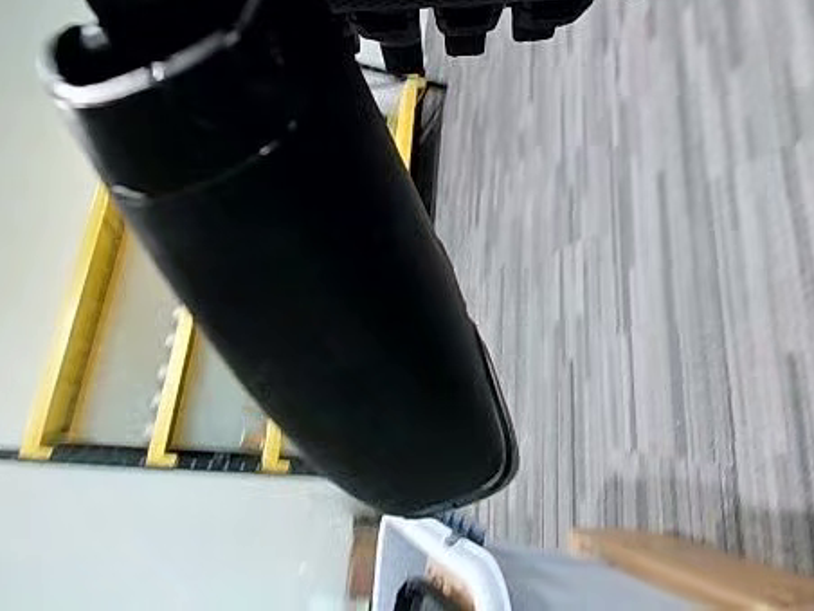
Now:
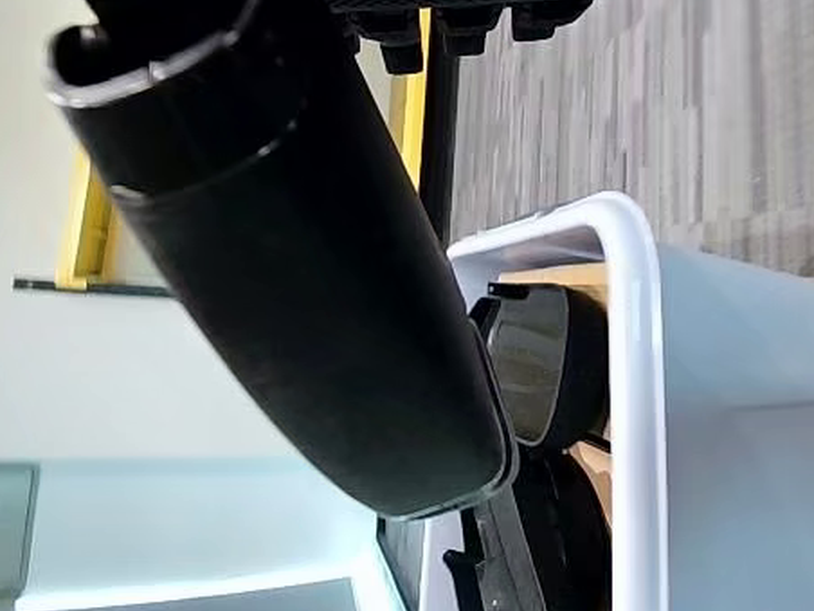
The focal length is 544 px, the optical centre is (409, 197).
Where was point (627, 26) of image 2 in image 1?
[569, 241]
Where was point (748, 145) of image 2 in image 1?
[669, 387]
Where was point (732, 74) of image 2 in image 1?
[652, 315]
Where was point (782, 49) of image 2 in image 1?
[690, 305]
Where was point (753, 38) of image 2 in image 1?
[667, 287]
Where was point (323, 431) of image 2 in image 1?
on the gripper
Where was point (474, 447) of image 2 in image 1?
on the gripper
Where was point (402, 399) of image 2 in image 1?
on the gripper
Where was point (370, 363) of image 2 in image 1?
on the gripper
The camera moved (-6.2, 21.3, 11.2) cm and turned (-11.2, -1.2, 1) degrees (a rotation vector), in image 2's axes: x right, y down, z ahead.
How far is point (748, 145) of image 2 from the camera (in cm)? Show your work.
Match in image 1: (669, 387)
Lens distortion: small
Without the rotation = (669, 387) rotated by (11.2, 1.2, -1) degrees = (673, 271)
Shift in y = 271 − 145 = 126 px
Pixels from centre = 271 − 197 = 74 px
Depth = (focal length × move down − pixels from centre × move ahead) / shift = (544 × 21.3 − 74 × 11.2) / 126 = (11587.2 − 828.8) / 126 = 10758.4 / 126 = 85.4 cm
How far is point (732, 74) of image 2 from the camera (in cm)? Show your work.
Match in image 1: (652, 315)
Lens distortion: small
Without the rotation = (652, 315) rotated by (11.2, 1.2, -1) degrees = (661, 203)
Shift in y = 203 − 74 = 129 px
Pixels from centre = 203 − 197 = 6 px
Depth = (focal length × move down − pixels from centre × move ahead) / shift = (544 × 21.3 − 6 × 11.2) / 129 = (11587.2 − 67.2) / 129 = 11520 / 129 = 89.3 cm
